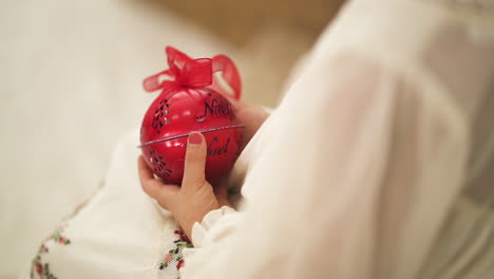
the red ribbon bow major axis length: 3.0 in.
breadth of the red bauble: 3.0 in.
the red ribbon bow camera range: 13.3 in.
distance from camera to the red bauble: 12.5 in.
